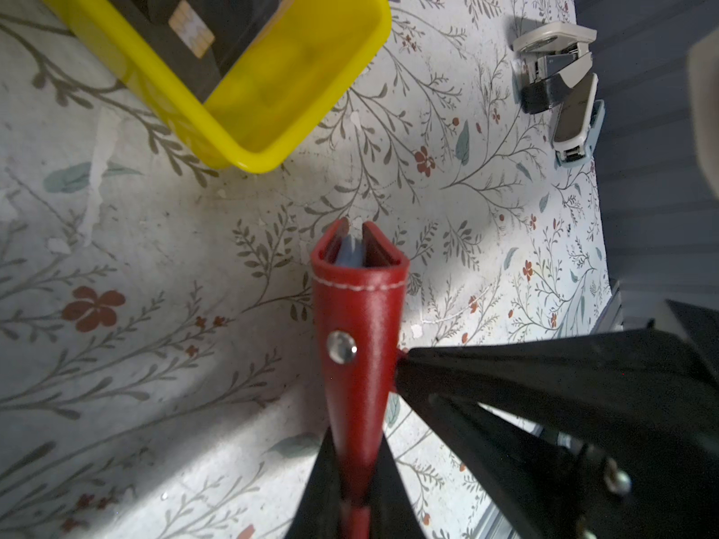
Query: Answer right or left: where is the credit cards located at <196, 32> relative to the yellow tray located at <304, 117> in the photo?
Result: left
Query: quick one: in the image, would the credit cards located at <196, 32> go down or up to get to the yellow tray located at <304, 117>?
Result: down
